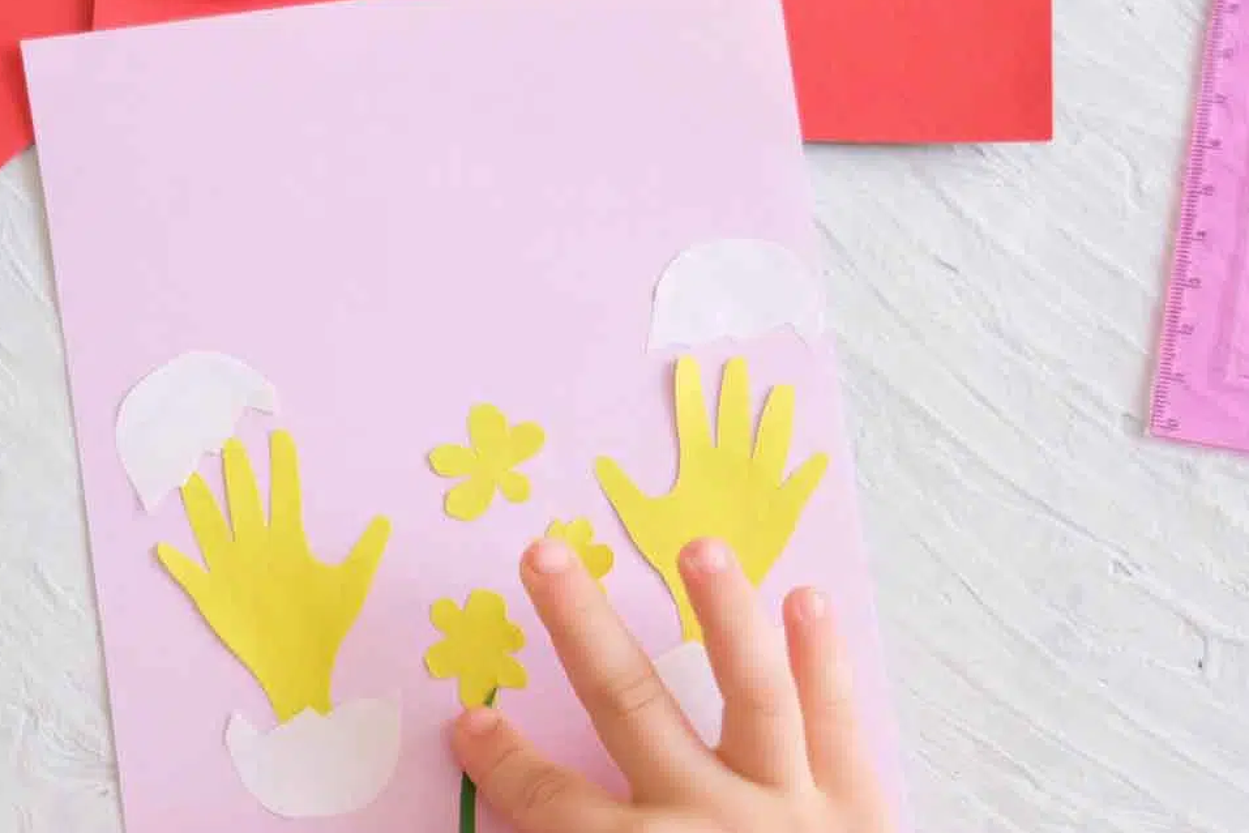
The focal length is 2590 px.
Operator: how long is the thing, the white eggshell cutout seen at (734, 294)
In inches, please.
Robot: 1.3 inches
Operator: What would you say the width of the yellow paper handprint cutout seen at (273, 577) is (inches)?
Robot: 1.6 inches
